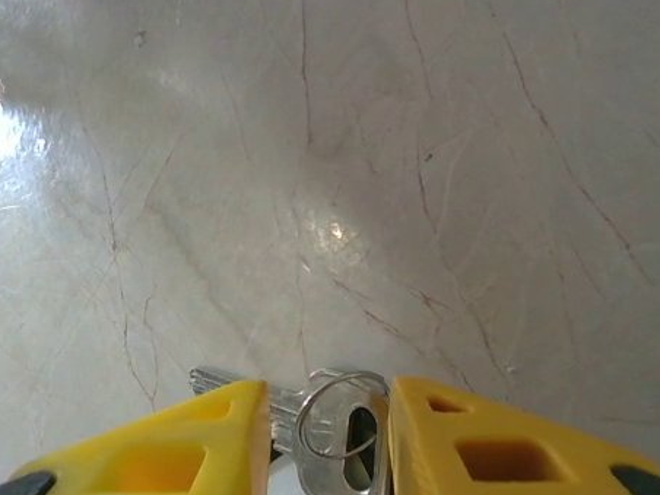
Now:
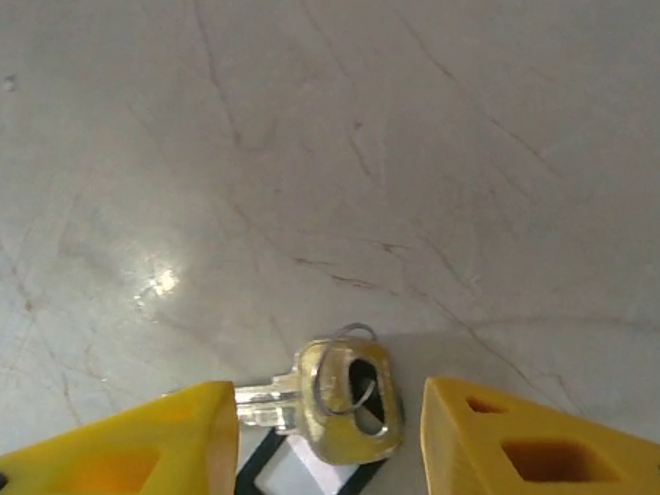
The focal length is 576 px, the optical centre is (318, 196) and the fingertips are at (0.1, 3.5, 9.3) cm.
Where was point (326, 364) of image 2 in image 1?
[325, 399]
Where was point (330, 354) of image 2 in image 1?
[334, 390]
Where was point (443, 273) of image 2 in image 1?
[478, 350]
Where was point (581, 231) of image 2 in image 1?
out of view
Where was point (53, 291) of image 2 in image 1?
[133, 239]
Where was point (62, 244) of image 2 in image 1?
[148, 199]
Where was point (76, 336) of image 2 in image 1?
[142, 286]
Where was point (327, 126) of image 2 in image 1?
[398, 149]
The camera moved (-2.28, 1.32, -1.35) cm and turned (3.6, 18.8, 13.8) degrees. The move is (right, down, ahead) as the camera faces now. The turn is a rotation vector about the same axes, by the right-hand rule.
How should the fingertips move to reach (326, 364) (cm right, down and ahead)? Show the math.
Same point in image 1: (325, 399)
Lens distortion: small
With the camera's turn undone = (325, 399) rotated by (-3.6, -18.8, -13.8) degrees = (187, 465)
Parallax in x = 187 − 326 = -139 px
Pixels from centre = 187 − 318 = -131 px
Depth = (focal length × move right − pixels from centre × move ahead) ÷ parallax = (576 × (-2.28) − (-131) × (-1.35)) ÷ (-139) = (-1313.28 − 176.85) ÷ (-139) = -1490.13 ÷ (-139) = 10.7 cm
Right of the camera = (x − centre x) × depth ÷ focal length = (326 − 318) × 10.7 ÷ 576 = 0.1 cm
Down from the camera = (y − centre y) × depth ÷ focal length = (364 − 196) × 10.7 ÷ 576 = 3.1 cm
From the fingertips = (right, down, depth) − fingertips = (0.1, 3.1, 10.7) − (0.1, 3.5, 9.3) = (0.0, -0.4, 1.4) cm
Would the fingertips close on that exact spot? maybe
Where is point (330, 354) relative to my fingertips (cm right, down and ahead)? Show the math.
Same point in image 1: (334, 390)
Lens distortion: small
With the camera's turn undone = (334, 390) rotated by (-3.6, -18.8, -13.8) degrees = (194, 452)
Parallax in x = 194 − 330 = -136 px
Pixels from centre = 194 − 318 = -124 px
Depth = (focal length × move right − pixels from centre × move ahead) ÷ parallax = (576 × (-2.28) − (-124) × (-1.35)) ÷ (-136) = (-1313.28 − 167.4) ÷ (-136) = -1480.68 ÷ (-136) = 10.9 cm
Right of the camera = (x − centre x) × depth ÷ focal length = (330 − 318) × 10.9 ÷ 576 = 0.2 cm
Down from the camera = (y − centre y) × depth ÷ focal length = (354 − 196) × 10.9 ÷ 576 = 3.0 cm
From the fingertips = (right, down, depth) − fingertips = (0.2, 3.0, 10.9) − (0.1, 3.5, 9.3) = (0.1, -0.5, 1.6) cm
Would the fingertips close on that exact spot? no
